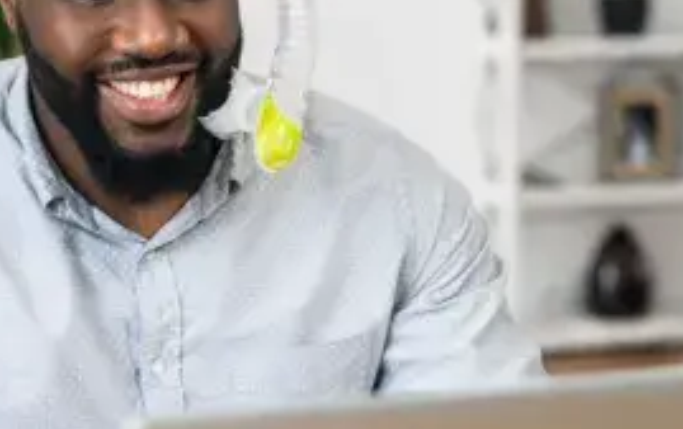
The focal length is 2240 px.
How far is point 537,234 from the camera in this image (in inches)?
225

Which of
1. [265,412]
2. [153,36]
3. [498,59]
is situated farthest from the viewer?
[498,59]

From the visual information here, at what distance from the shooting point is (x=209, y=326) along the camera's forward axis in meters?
1.75

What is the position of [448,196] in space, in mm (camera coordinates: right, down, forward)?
(88, -15, 1845)

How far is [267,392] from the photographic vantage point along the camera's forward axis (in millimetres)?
1767

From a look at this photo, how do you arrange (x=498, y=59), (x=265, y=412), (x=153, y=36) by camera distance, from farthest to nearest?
(x=498, y=59), (x=153, y=36), (x=265, y=412)

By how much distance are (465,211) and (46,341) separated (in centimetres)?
38

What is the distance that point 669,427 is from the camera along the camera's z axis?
3.00ft

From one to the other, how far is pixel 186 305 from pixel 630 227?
4.16 m

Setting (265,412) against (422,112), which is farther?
(422,112)

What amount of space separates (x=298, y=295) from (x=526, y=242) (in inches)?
156

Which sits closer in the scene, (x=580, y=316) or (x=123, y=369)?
(x=123, y=369)

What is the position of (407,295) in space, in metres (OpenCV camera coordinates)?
(0.05, 0.07, 1.83)

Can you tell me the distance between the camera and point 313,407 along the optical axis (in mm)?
847

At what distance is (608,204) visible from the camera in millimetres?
5542

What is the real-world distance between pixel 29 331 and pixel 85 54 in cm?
21

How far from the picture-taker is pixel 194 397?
1.74m

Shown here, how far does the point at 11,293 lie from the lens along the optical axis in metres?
1.70

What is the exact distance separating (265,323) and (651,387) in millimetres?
889

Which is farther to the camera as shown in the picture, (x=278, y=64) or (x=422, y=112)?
(x=422, y=112)

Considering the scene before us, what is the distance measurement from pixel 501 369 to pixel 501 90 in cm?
369

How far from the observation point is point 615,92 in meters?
5.60

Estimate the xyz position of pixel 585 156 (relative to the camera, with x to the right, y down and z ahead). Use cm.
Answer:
(63, -15, 577)
